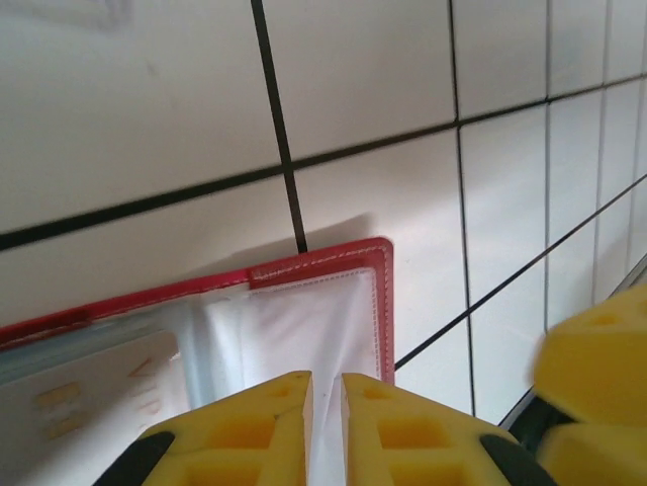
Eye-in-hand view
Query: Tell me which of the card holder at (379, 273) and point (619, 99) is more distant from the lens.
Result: Point (619, 99).
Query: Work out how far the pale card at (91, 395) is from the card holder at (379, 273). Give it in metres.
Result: 0.102 m.
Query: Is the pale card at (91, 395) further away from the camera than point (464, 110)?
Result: No.
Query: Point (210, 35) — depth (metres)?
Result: 0.110 m.
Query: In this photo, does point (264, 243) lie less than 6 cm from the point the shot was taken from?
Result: No.
